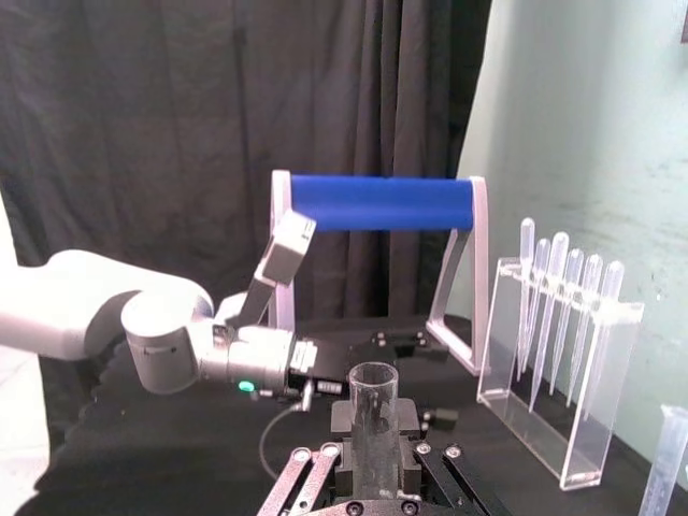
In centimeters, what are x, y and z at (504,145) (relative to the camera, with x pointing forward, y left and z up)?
(120.0, -44.6, 33.9)

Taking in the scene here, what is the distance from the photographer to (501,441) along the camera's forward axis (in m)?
0.487

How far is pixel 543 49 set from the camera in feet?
3.371

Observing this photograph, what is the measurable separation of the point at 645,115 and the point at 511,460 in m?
0.680

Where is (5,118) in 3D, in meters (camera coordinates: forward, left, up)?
(1.153, 0.940, 0.401)

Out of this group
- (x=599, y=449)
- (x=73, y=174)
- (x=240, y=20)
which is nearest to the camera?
(x=599, y=449)

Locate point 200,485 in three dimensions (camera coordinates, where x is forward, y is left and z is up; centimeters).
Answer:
(40.6, 14.3, -21.3)

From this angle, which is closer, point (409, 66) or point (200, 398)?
point (200, 398)

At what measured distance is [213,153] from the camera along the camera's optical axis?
118.3 cm

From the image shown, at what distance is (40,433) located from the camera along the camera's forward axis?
1540 millimetres

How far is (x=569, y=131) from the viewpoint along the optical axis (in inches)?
37.47

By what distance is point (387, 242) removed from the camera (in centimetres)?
109.2

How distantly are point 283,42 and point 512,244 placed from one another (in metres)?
0.826

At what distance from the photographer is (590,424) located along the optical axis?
16.01 inches

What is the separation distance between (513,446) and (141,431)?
423mm

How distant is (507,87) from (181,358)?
1.154 metres

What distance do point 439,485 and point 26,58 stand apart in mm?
1455

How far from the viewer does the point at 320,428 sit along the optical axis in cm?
49.5

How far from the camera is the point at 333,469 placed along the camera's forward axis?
0.475ft

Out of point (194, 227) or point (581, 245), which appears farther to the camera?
point (194, 227)

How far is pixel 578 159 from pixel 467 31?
0.437 metres

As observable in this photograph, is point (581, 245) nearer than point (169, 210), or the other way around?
point (581, 245)

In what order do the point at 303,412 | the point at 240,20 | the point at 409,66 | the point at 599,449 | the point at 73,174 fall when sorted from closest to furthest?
the point at 599,449 → the point at 303,412 → the point at 409,66 → the point at 240,20 → the point at 73,174
